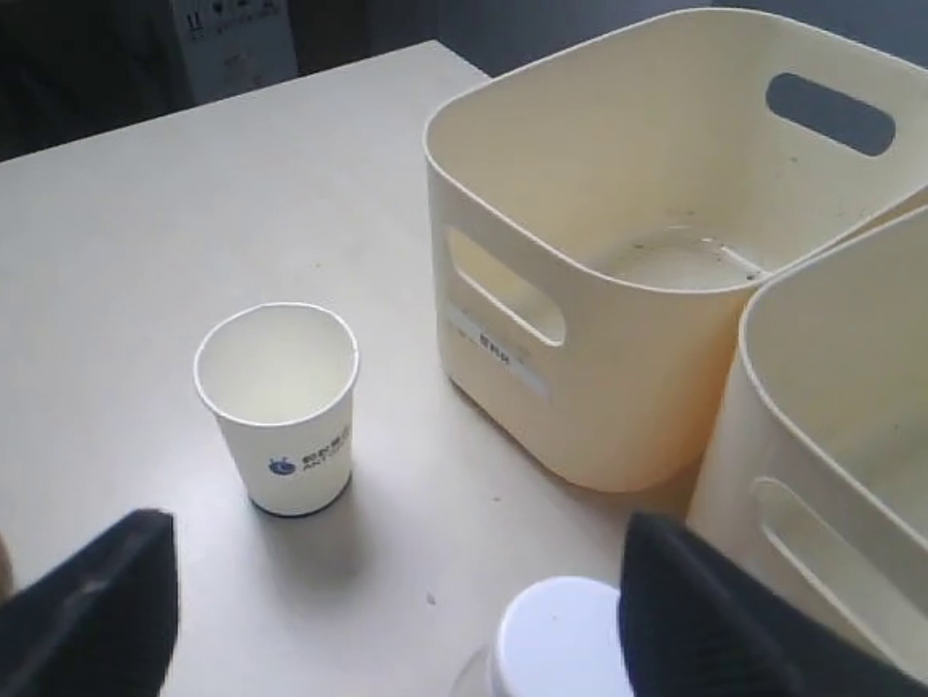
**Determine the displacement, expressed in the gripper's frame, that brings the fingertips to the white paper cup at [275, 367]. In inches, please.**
2.4 inches left, then 2.6 inches down, then 10.0 inches forward

